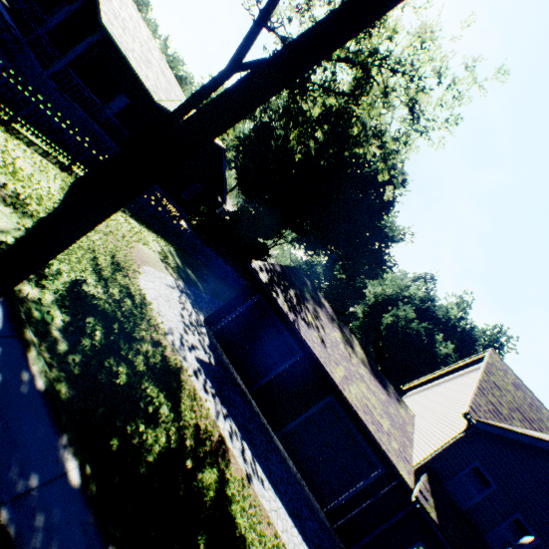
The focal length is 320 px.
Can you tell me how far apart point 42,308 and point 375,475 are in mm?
13047

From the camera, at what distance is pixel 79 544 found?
3775 millimetres

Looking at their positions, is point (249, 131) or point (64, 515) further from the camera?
point (249, 131)

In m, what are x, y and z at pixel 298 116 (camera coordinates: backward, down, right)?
(-12.23, -6.01, 0.89)

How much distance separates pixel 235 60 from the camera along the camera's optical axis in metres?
11.9

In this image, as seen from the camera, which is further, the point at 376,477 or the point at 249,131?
the point at 249,131

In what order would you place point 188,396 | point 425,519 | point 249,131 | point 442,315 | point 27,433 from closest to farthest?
point 27,433
point 188,396
point 425,519
point 249,131
point 442,315

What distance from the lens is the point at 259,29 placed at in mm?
11966

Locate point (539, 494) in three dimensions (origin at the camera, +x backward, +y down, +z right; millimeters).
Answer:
(-11725, 8088, 9707)

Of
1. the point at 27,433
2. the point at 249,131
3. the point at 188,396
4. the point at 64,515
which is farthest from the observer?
the point at 249,131

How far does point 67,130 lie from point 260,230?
31.9m

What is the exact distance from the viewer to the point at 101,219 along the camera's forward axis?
2.10 m

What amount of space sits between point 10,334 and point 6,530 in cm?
271

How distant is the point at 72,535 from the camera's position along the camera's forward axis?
3.77 meters

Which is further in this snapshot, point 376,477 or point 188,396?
point 376,477

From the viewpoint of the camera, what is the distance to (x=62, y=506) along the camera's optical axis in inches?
153

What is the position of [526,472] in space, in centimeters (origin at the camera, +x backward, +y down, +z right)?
(-1194, 742, 940)

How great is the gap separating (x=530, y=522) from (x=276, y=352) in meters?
11.1

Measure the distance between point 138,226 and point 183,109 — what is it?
21.6 feet

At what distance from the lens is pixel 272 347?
573 inches

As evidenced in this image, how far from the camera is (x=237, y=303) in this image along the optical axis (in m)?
15.3

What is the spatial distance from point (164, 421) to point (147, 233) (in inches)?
460

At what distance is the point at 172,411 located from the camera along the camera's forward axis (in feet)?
25.4
